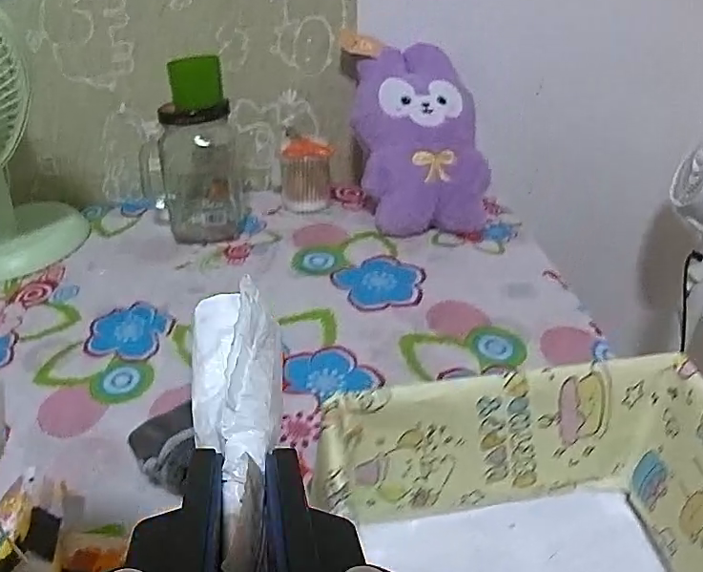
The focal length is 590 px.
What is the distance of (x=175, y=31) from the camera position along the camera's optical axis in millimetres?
609

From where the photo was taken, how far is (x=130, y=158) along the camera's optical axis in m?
0.68

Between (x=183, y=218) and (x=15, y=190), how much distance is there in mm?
285

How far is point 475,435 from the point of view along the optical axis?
265mm

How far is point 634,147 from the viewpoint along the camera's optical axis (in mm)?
745

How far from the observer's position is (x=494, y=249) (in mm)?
584

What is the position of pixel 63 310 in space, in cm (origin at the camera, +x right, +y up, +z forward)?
(-25.7, -2.1, 48.3)

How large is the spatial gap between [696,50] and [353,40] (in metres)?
0.49

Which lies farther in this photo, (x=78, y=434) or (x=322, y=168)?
(x=322, y=168)

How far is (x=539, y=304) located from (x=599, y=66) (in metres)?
0.39

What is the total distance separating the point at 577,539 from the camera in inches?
11.13

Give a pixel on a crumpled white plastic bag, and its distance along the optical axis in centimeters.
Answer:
[240,372], 13.3 centimeters

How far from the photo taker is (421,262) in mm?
556

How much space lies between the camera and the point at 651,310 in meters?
0.89

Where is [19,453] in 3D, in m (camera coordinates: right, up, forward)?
(-0.218, -0.111, 0.335)

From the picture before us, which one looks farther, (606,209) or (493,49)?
(606,209)

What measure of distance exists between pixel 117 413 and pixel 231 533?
0.30 metres

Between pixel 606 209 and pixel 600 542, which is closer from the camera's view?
pixel 600 542
